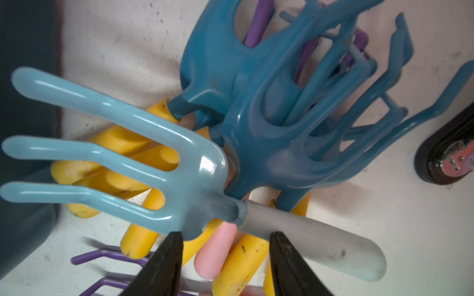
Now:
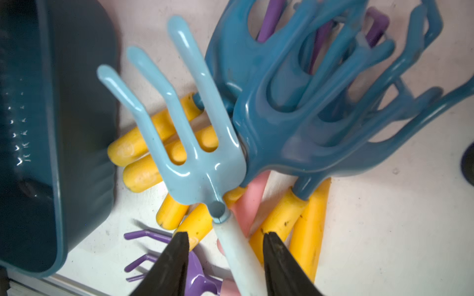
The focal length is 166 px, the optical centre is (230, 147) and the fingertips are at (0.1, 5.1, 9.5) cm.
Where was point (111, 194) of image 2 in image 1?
[51, 209]
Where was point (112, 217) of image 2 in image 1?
[54, 237]
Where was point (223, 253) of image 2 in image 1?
[198, 270]
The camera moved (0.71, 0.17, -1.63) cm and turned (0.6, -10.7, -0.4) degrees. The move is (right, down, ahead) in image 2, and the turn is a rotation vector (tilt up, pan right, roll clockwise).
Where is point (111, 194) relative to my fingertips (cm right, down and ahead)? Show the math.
Match in image 1: (51, 209)
Lens distortion: small
Corrected for the turn = (51, 209) rotated by (-0.6, 10.7, 0.4) degrees = (107, 200)
Disparity in y = 200 − 194 = 6 px, too small to triangulate
Depth by eye ≈ 18.1 cm
Right of the camera ≈ -13.0 cm
Down from the camera ≈ 4.8 cm
From the fingertips = (right, down, depth) − fingertips = (-13.0, 4.8, 18.1) − (0.1, 5.1, 9.5) = (-13.1, -0.3, 8.6) cm
Is that point where the fingertips would close? no
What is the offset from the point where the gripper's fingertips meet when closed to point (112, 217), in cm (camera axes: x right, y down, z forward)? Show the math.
Match in image 1: (54, 237)
Lens distortion: small
Corrected for the turn = (54, 237) rotated by (-0.6, 10.7, 0.4) degrees = (108, 224)
Disparity in y = 224 − 217 = 7 px, too small to triangulate
Depth by eye ≈ 20.1 cm
Right of the camera ≈ -14.2 cm
Down from the camera ≈ 7.9 cm
From the fingertips = (right, down, depth) − fingertips = (-14.2, 7.9, 20.1) − (0.1, 5.1, 9.5) = (-14.3, 2.8, 10.6) cm
Is that point where the fingertips would close? no
